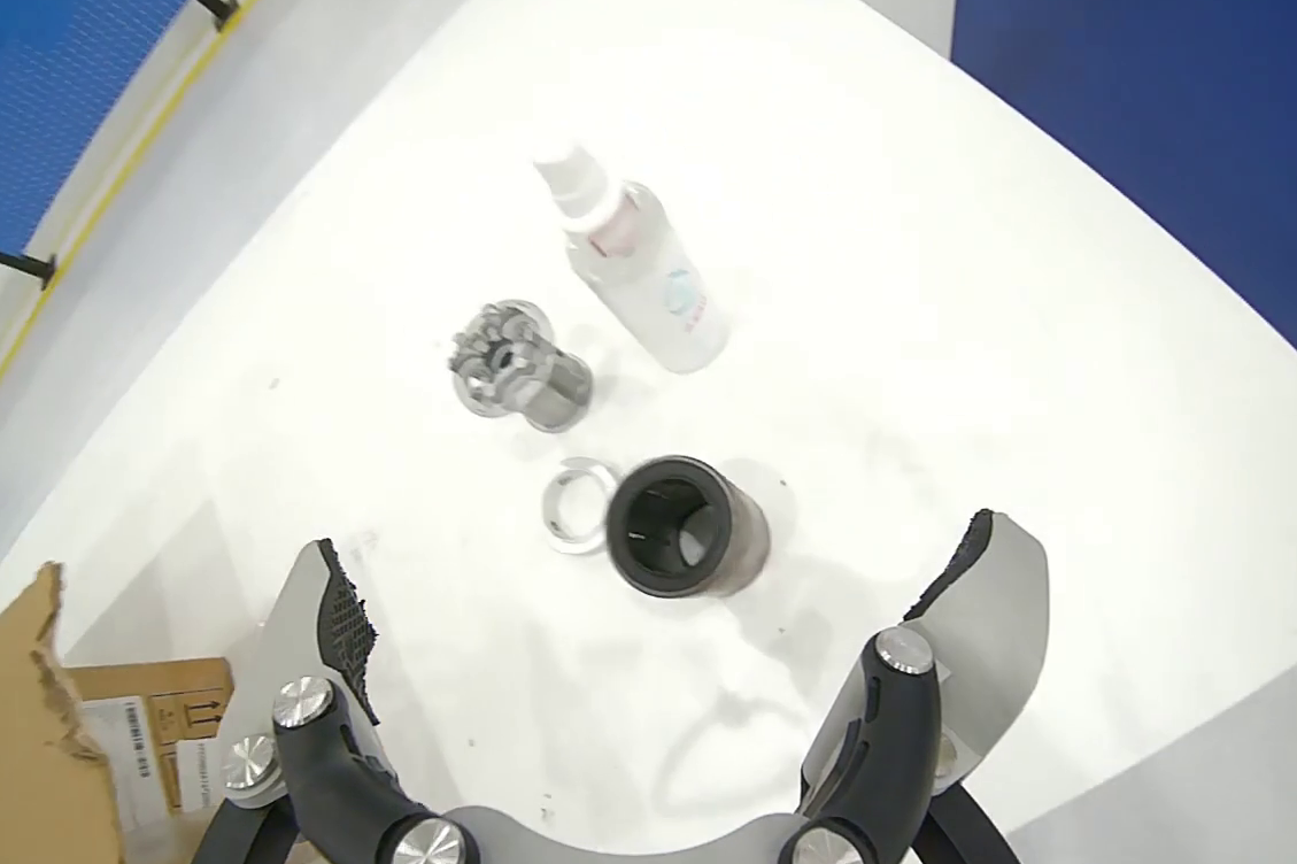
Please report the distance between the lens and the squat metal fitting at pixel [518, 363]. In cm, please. The camera is 24.4 cm from the squat metal fitting at pixel [518, 363].
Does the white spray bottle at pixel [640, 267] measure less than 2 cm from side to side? Nope.
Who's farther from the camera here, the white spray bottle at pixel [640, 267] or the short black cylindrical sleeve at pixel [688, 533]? I think the short black cylindrical sleeve.
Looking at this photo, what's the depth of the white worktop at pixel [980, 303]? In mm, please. 228 mm from the camera.
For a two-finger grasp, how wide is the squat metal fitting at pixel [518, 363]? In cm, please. About 4.9 cm.
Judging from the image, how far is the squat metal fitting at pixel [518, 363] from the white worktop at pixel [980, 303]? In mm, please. approx 202 mm
